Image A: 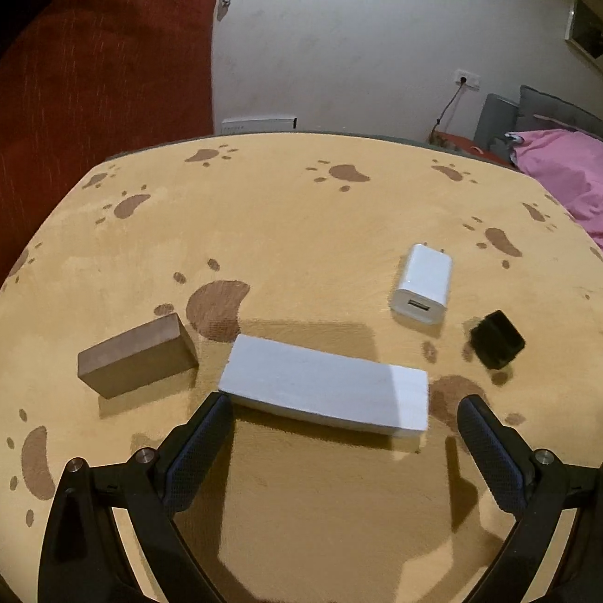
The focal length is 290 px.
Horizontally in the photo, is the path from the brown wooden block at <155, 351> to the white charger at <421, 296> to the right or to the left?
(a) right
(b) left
a
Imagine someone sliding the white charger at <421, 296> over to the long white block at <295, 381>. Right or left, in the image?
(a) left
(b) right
a
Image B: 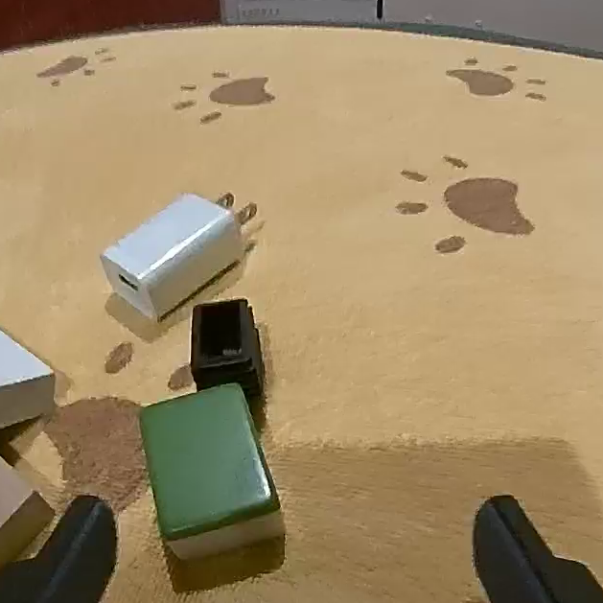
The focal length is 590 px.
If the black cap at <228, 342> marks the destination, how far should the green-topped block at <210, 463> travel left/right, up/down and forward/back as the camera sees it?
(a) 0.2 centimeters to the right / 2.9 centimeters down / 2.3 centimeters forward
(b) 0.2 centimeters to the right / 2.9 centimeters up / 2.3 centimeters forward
b
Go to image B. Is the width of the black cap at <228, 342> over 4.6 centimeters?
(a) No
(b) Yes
a
